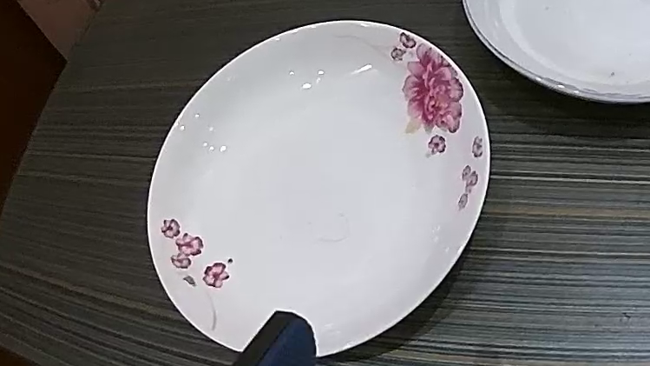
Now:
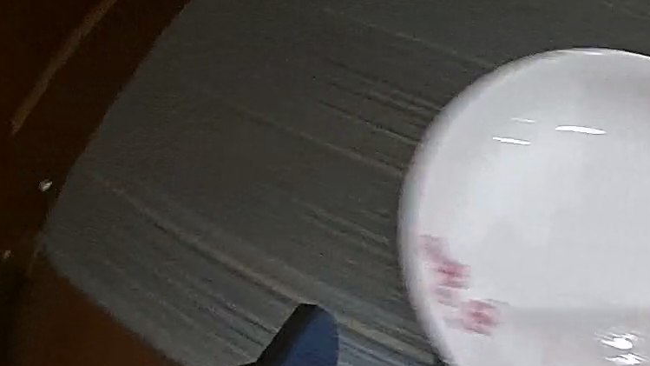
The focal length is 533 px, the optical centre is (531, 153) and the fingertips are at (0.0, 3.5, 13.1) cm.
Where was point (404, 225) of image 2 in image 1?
[148, 221]
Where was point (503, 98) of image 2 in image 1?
[213, 101]
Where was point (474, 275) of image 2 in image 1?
[205, 242]
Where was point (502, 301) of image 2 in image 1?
[233, 259]
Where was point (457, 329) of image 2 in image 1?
[186, 284]
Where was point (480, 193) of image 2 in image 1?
[208, 180]
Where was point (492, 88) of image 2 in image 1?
[201, 96]
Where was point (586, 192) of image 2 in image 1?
[294, 152]
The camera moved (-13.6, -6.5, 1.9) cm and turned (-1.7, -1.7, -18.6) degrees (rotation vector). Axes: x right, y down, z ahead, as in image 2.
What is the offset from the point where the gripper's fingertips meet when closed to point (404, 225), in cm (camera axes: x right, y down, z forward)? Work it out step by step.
In image 1: (148, 221)
Lens distortion: too large to triangulate
Estimated depth ≈ 23.6 cm
Right of the camera ≈ -5.8 cm
Down from the camera ≈ 3.2 cm
From the fingertips = (right, down, depth) - fingertips = (-5.8, 3.2, 23.6) - (0.0, 3.5, 13.1) = (-5.8, -0.3, 10.5) cm
Between the fingers? no
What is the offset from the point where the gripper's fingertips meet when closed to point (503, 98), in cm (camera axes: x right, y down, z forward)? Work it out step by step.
In image 1: (213, 101)
Lens distortion: too large to triangulate
Estimated depth ≈ 24.4 cm
Right of the camera = (x - centre x) · depth / focal length = (503 - 531) · 24.4 / 533 = -1.3 cm
Down from the camera = (y - centre y) · depth / focal length = (98 - 153) · 24.4 / 533 = -2.5 cm
From the fingertips = (right, down, depth) - fingertips = (-1.3, -2.5, 24.4) - (0.0, 3.5, 13.1) = (-1.3, -6.0, 11.3) cm
Between the fingers? no
